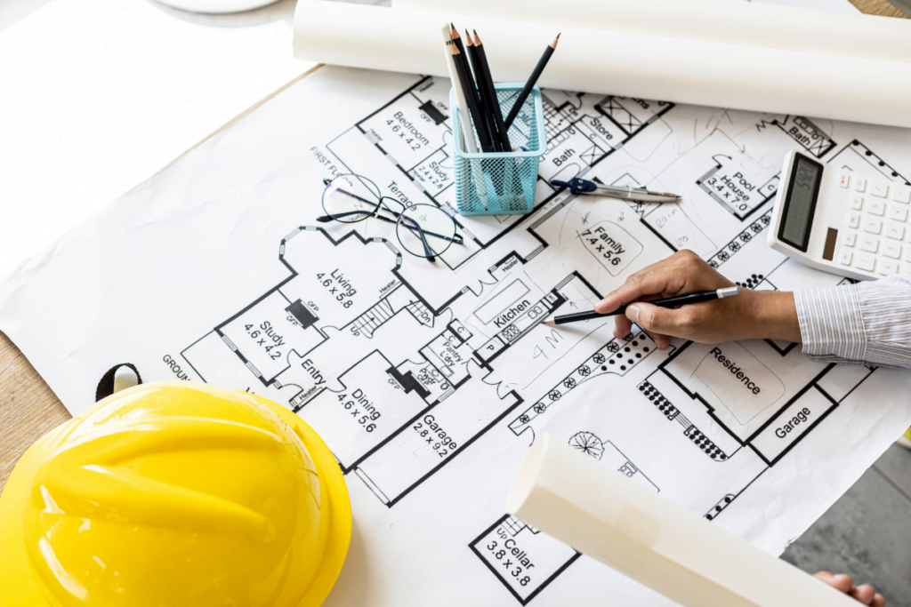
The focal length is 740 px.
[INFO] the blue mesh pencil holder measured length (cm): 11
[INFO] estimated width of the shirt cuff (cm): 7
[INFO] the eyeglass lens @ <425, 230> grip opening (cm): 5
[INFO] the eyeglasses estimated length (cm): 13
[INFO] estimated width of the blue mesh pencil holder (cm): 7
